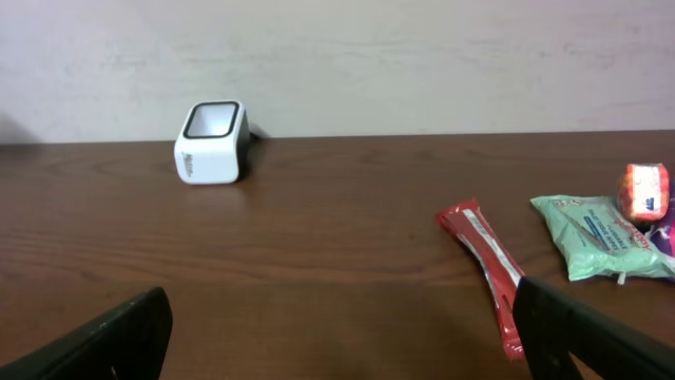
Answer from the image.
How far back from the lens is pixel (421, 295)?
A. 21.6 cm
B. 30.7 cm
B
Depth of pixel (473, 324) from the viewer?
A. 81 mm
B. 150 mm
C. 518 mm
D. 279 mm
D
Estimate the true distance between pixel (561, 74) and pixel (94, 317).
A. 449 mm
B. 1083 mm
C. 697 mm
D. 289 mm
C
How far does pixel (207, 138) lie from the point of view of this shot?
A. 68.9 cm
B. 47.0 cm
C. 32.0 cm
B
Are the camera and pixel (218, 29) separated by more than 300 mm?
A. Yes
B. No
A
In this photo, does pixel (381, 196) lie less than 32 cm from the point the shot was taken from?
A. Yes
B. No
B
